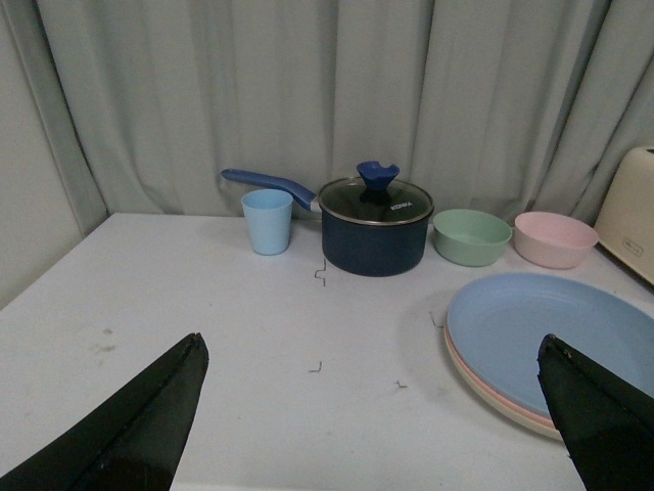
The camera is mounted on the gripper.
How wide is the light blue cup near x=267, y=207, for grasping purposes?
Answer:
6.3 cm.
